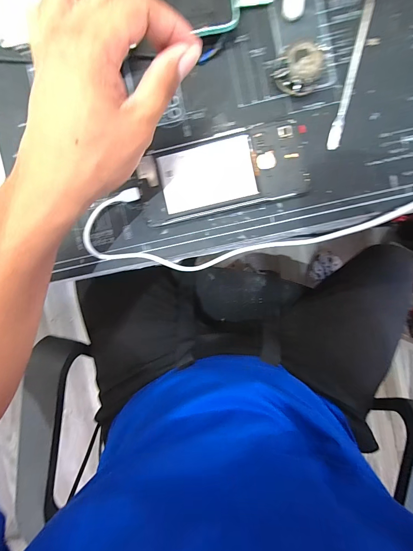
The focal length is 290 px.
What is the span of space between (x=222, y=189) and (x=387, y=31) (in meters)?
0.206

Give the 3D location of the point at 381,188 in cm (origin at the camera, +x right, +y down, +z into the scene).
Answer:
(16.7, -8.3, 27.2)

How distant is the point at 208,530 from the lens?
7.26 inches

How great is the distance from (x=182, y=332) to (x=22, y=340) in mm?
249

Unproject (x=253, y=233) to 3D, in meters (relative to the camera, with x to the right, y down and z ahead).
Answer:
(0.046, -0.041, 0.282)

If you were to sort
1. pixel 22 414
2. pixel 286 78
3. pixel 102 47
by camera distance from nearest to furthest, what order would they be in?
pixel 102 47, pixel 286 78, pixel 22 414

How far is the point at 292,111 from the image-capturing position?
0.892 ft

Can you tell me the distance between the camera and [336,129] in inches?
10.59

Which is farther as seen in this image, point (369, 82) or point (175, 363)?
point (175, 363)

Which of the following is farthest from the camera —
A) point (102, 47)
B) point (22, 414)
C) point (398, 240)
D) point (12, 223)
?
point (398, 240)

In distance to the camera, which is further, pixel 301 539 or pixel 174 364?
pixel 174 364

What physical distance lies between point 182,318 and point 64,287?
0.204 m

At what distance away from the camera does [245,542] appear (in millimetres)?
179

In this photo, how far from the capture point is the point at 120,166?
0.189m

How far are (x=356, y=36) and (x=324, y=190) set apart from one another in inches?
5.52

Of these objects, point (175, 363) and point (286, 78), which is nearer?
point (286, 78)

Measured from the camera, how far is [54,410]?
408mm

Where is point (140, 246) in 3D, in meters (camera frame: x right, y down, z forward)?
(-0.067, -0.029, 0.287)

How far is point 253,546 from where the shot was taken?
17.7 centimetres

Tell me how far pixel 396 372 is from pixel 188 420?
1.061 m

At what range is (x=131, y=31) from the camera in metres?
0.163

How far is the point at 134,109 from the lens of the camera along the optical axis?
175 mm

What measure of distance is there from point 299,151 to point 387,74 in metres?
0.107
